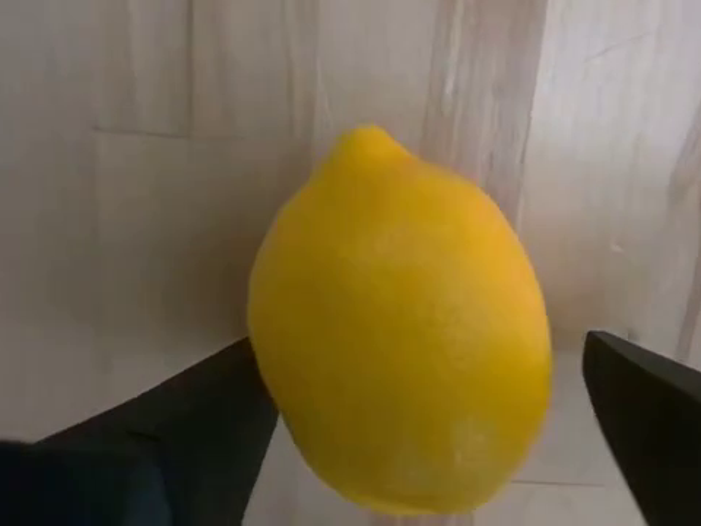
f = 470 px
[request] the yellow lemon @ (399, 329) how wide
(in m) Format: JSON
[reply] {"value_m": 0.052}
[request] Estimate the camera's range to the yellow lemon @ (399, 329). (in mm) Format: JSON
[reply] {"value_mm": 65}
